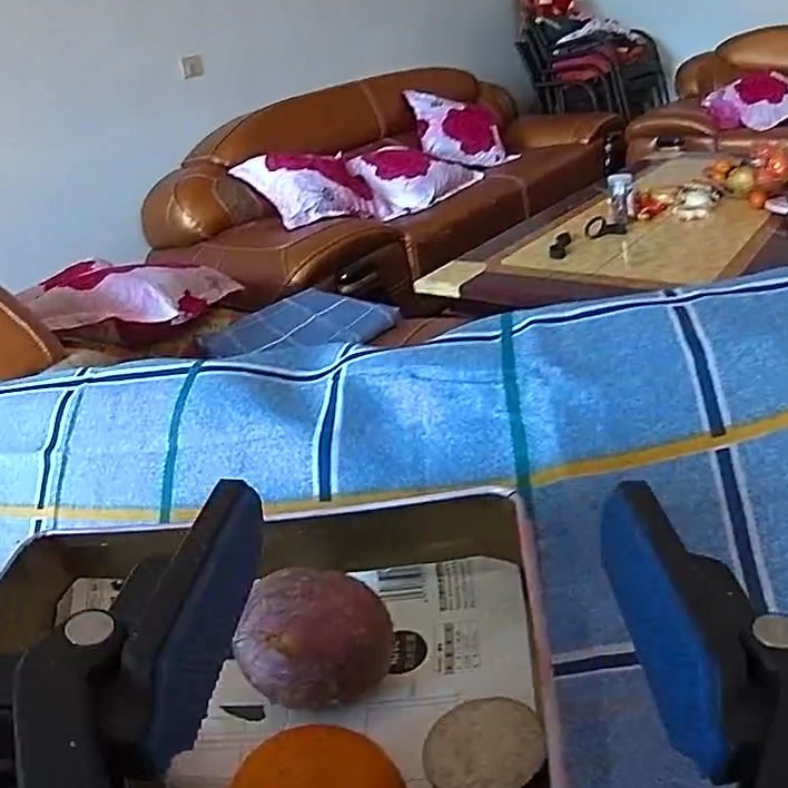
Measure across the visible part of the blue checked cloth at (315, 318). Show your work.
Actual size ≈ 39.3 cm
Edges: (221, 329), (393, 310)
Apparent size = √((393 - 221)² + (329 - 310)²) = 173 px
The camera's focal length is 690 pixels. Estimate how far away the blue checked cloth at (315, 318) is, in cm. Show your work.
Depth = focal length · actual size / apparent size = 690 · 39.3 / 173 = 156.7 cm
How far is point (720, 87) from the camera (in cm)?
323.5
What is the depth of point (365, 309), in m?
1.485
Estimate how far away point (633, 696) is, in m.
0.183
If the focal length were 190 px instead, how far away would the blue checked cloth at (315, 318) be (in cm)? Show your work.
Depth = focal length · actual size / apparent size = 190 · 39.3 / 173 = 43.2 cm
